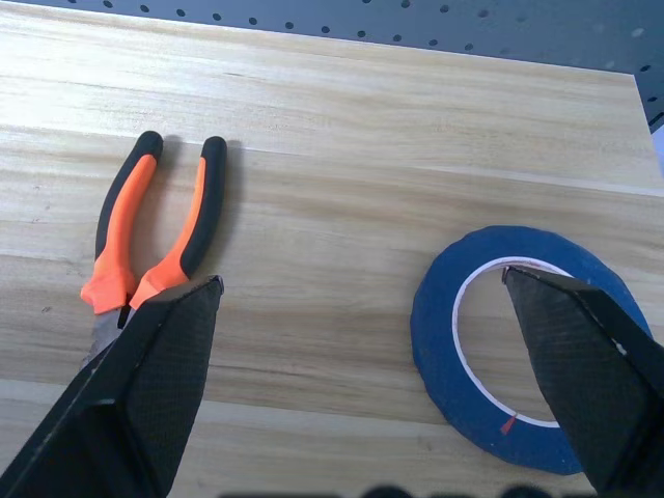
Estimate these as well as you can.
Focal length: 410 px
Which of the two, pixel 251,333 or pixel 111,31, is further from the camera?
Pixel 111,31
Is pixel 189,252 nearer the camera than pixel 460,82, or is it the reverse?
Pixel 189,252
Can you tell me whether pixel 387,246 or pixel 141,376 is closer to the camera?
Pixel 141,376
